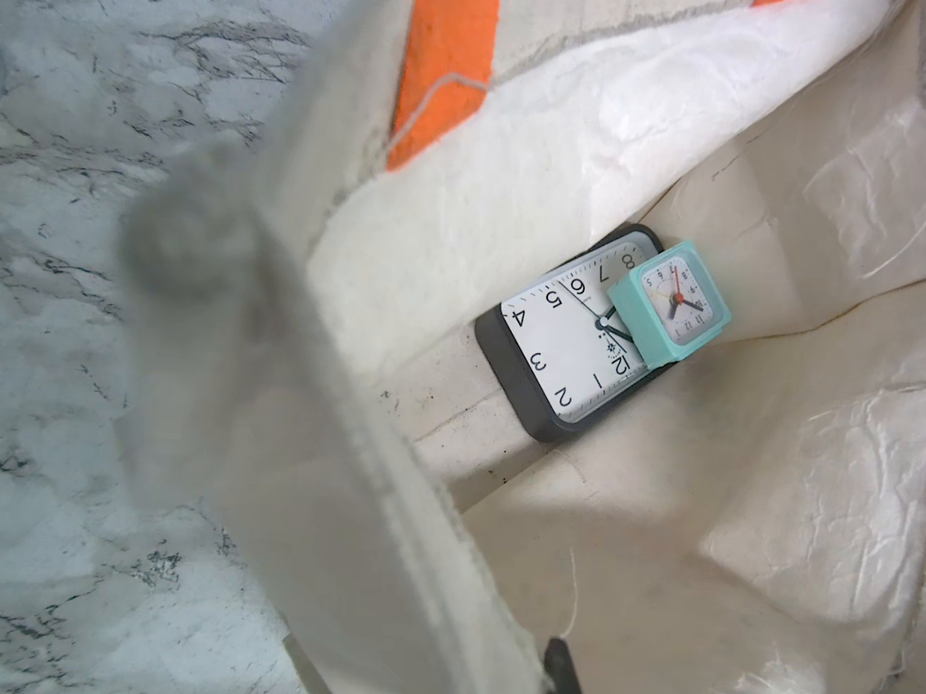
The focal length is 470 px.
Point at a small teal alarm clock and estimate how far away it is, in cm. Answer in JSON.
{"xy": [665, 297], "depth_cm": 29.7}
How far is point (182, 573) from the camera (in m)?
0.24
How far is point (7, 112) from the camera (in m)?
0.27
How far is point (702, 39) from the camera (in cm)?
14.2
